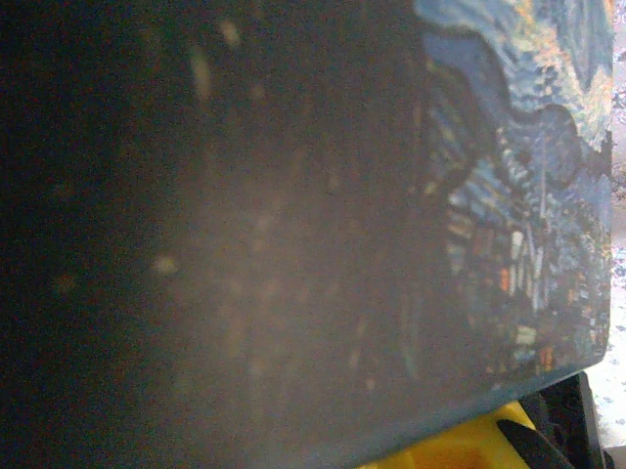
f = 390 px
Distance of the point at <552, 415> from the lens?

134 millimetres

